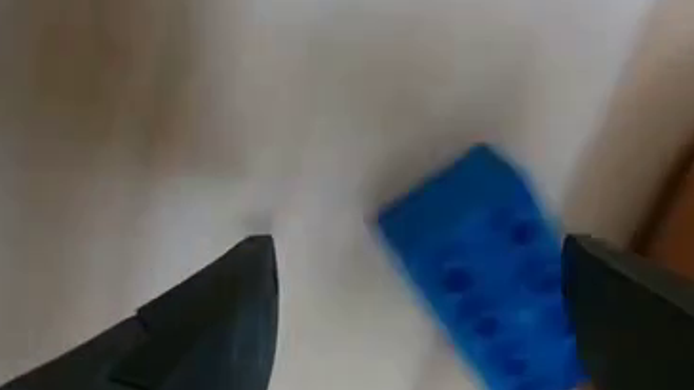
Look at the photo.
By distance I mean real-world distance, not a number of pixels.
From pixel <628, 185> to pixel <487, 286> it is 5.6 centimetres.
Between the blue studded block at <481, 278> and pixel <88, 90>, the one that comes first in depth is pixel <88, 90>.
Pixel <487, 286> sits 13.2 centimetres from the camera.
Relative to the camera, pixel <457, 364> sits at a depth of 17.1 centimetres.
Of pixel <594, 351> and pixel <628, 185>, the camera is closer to pixel <594, 351>.
